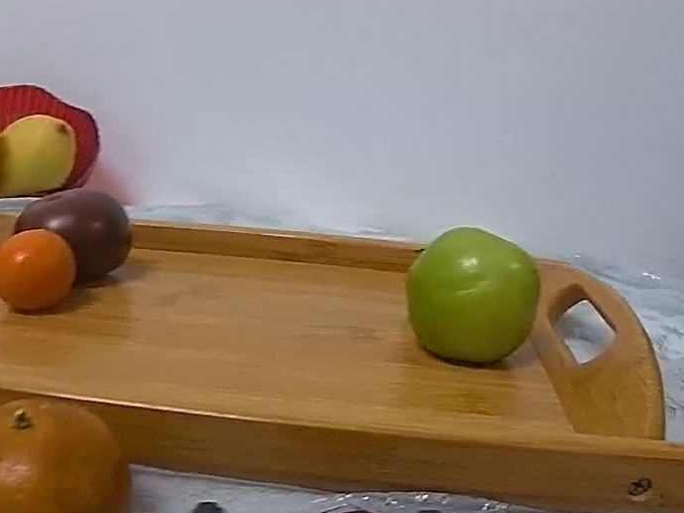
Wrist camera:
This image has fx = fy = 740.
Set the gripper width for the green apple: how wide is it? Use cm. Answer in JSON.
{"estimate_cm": 5.7}

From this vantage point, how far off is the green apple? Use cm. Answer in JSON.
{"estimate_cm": 30.4}

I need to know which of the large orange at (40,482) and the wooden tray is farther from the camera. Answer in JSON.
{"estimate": "wooden tray"}

